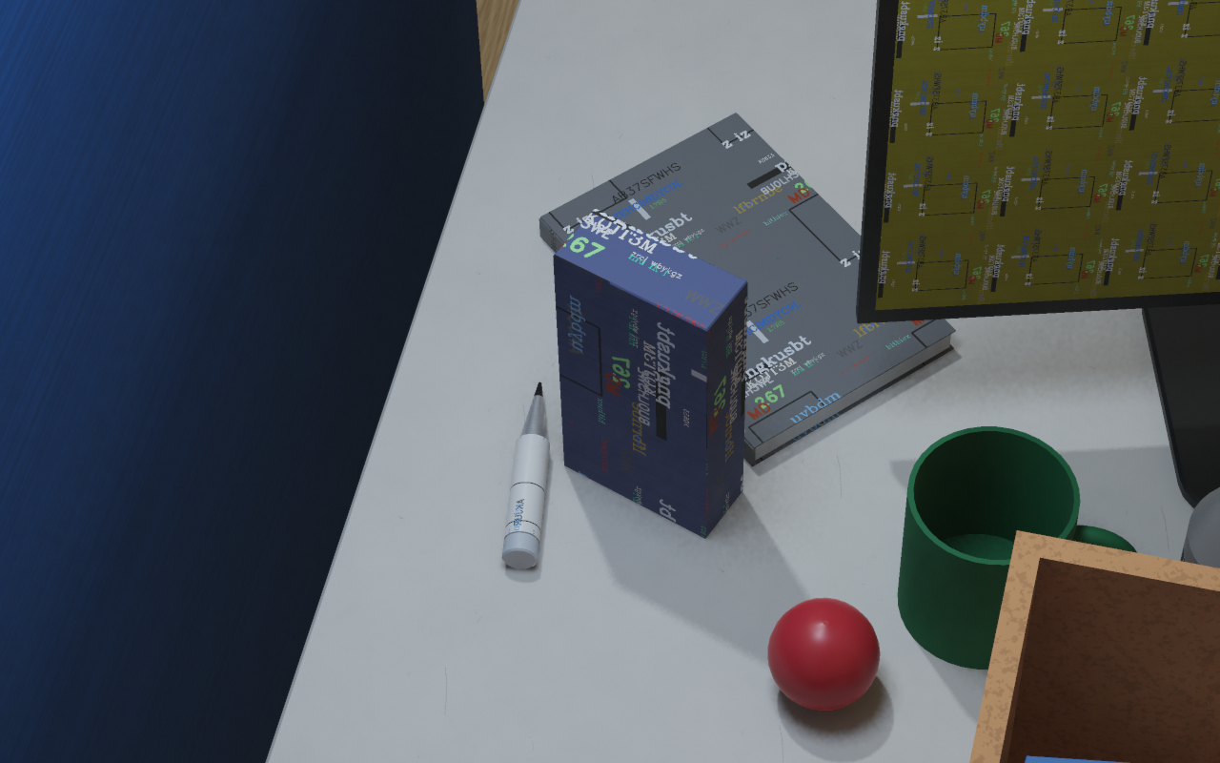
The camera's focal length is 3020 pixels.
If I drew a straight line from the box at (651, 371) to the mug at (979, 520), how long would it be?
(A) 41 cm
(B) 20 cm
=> B
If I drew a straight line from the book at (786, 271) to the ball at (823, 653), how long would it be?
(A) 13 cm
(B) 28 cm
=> B
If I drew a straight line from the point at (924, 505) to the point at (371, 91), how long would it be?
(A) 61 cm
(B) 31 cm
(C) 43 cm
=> A
